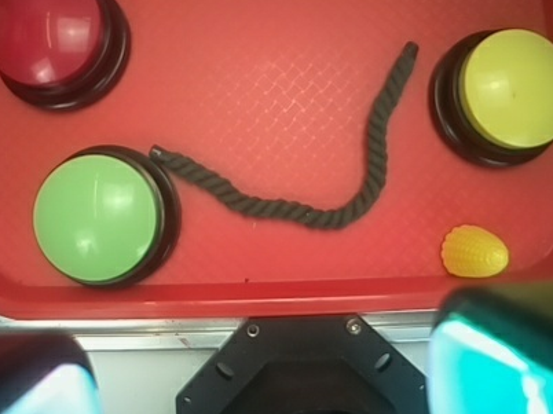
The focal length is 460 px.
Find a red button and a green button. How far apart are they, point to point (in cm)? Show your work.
Red button: pixel (46, 25), depth ≈ 25.0 cm
Green button: pixel (96, 207), depth ≈ 24.7 cm
Difference in the image plane ≈ 10.8 cm
Depth difference = 25.0 - 24.7 = 0.3 cm
Total distance = sqrt(difference in the image plane^2 + depth difference^2) = sqrt(10.8^2 + 0.3^2) = 10.8 cm
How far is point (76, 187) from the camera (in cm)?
24.9
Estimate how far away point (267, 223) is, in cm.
28.1
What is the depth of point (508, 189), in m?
0.285
